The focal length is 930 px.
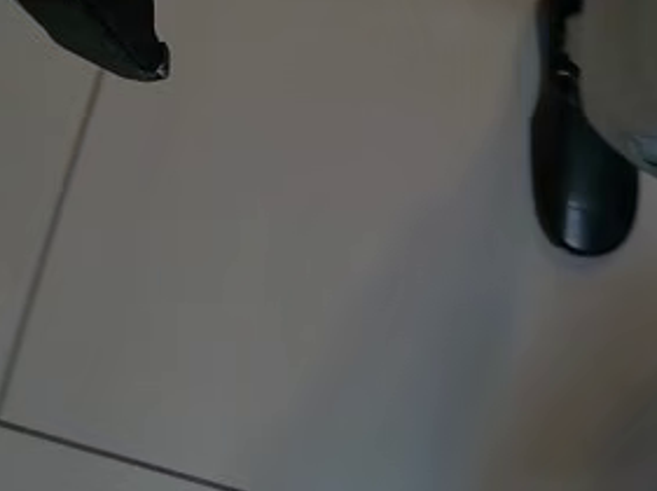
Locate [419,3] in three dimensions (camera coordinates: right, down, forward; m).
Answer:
(0.062, -0.165, 0.619)

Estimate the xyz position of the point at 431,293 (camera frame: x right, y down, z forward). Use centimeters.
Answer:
(6.8, 3.2, 61.7)

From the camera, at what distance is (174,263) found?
2.074 ft

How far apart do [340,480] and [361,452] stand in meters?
0.023

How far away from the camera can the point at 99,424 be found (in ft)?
2.066

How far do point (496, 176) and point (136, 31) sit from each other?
530mm

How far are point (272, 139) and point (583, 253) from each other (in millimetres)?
220

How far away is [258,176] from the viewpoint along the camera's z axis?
0.629 meters

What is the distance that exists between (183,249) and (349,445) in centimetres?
17.1

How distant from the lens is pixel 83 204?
2.098 ft

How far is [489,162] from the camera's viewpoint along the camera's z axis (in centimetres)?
61.6

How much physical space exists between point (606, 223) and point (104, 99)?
13.80 inches

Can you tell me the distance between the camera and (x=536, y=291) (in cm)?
61.1

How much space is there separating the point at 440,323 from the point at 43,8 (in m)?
0.542

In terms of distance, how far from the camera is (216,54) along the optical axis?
24.98 inches

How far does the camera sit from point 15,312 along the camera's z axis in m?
0.638

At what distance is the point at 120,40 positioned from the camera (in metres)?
0.098

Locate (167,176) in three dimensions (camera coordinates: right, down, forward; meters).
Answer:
(-0.110, -0.047, 0.635)
